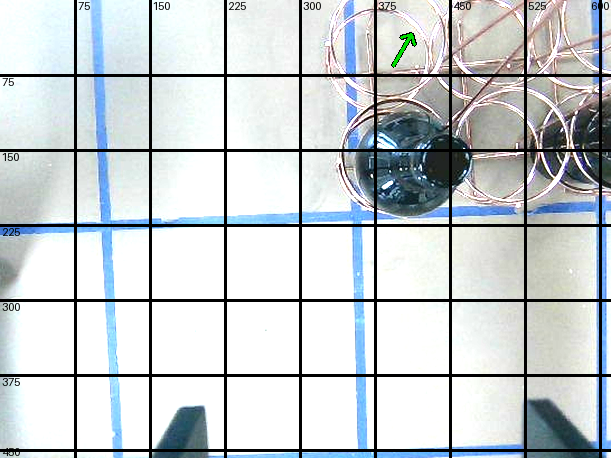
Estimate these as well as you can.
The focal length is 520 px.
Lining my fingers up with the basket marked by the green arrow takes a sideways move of 7.2 cm right.
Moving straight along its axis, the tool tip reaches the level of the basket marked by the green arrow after 35.5 cm.
